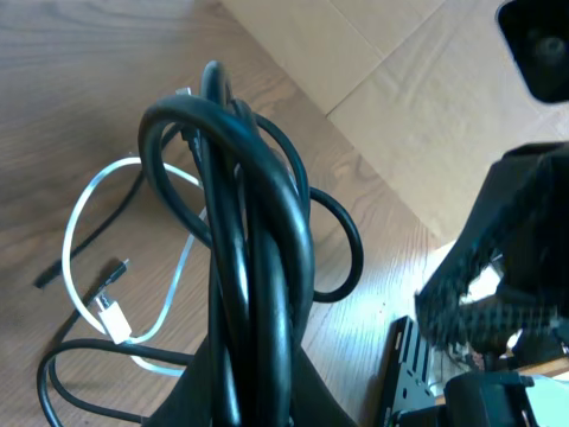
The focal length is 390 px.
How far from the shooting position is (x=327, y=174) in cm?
74.0

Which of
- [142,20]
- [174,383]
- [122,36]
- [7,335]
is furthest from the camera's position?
[142,20]

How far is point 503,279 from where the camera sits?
162mm

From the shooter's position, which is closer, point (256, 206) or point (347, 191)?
point (256, 206)

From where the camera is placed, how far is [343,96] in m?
0.866

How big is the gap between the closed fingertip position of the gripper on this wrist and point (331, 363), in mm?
410

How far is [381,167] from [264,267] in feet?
2.846

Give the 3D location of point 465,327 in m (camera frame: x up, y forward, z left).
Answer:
(-0.035, 0.123, -0.056)

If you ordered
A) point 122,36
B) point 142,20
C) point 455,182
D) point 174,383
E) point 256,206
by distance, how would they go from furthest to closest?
point 455,182 → point 142,20 → point 122,36 → point 174,383 → point 256,206

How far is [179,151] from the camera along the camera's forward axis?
49.9cm

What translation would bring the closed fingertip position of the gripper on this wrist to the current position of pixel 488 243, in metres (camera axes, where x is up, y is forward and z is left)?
(0.024, 0.031, -0.073)

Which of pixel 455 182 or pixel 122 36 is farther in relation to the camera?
pixel 455 182

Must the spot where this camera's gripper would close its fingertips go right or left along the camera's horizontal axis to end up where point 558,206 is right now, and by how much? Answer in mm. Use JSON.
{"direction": "right", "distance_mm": 109}

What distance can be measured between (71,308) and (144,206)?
13.9 cm

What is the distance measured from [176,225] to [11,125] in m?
0.192

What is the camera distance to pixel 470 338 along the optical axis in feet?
0.408

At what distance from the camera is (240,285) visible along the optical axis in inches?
2.73

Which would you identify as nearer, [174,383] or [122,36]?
[174,383]

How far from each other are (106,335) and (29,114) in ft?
0.798

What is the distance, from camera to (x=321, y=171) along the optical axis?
0.732m

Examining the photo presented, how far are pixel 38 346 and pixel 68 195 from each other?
0.148m

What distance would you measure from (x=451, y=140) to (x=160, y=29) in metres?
0.607

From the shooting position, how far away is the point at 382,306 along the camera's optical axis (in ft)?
2.016

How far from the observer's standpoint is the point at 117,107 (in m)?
0.468

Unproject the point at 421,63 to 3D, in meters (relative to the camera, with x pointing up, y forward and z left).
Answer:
(0.297, 0.783, -0.270)

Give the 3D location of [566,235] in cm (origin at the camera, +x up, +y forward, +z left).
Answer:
(-0.8, 15.0, -10.4)

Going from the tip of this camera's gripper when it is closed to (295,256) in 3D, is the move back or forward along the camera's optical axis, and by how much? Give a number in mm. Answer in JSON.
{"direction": "back", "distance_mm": 25}
